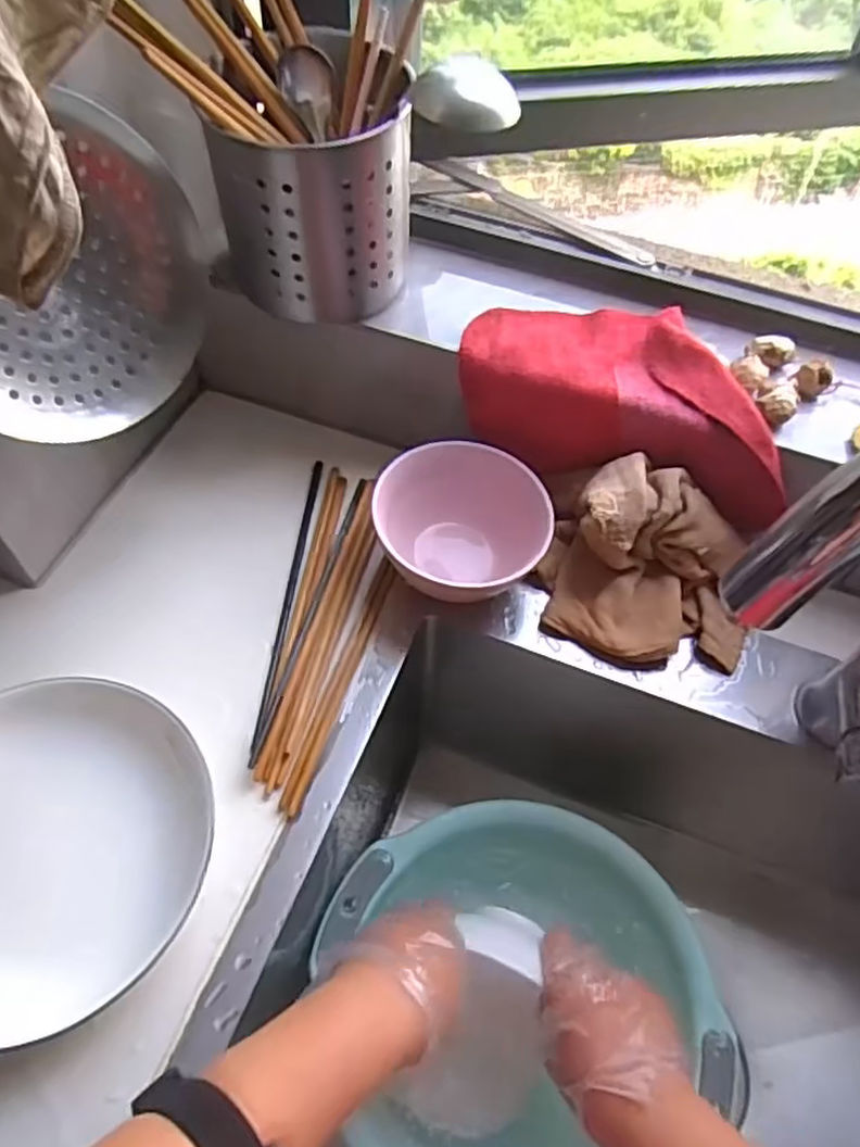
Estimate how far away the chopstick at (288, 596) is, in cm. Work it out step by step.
Edge pixels: (319, 461), (250, 768)
Actual span ≈ 21.6 cm
Apparent span = √((319 - 250)² + (768 - 461)²) = 315 px
Focal length ≈ 740 px
Depth = focal length × actual span / apparent span = 740 × 21.6 / 315 = 50.7 cm
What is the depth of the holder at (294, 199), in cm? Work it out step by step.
Edge pixels: (203, 121), (392, 303)
Actual span ≈ 17.3 cm
Apparent span = √((392 - 203)² + (303 - 121)²) = 262 px
Depth = focal length × actual span / apparent span = 740 × 17.3 / 262 = 48.9 cm
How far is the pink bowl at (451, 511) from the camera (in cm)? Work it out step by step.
Edge pixels: (372, 521), (555, 521)
Actual span ≈ 12.5 cm
Apparent span = 555 - 372 = 183 px
Depth = focal length × actual span / apparent span = 740 × 12.5 / 183 = 50.5 cm
